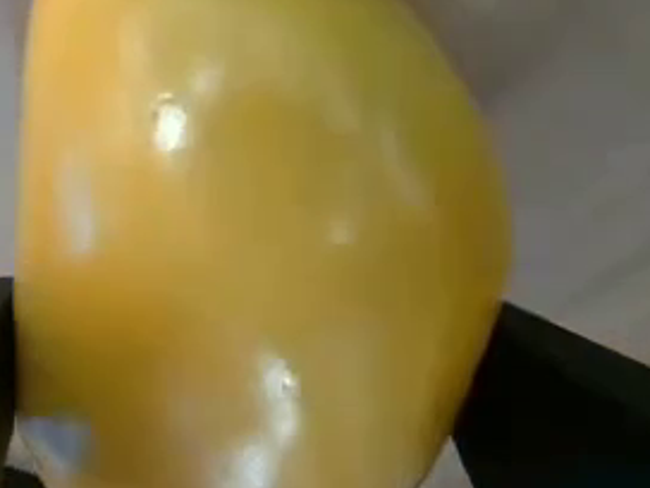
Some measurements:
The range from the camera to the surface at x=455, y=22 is 10.3 cm.
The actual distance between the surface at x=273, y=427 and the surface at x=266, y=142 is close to 3.2 cm.
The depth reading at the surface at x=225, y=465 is 8.8 cm.
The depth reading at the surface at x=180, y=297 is 8.1 cm.
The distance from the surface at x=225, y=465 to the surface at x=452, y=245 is 3.5 cm.
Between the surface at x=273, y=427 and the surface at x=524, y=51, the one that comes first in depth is the surface at x=273, y=427.
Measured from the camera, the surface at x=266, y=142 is 7.5 cm away.
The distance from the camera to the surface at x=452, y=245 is 8.2 cm.
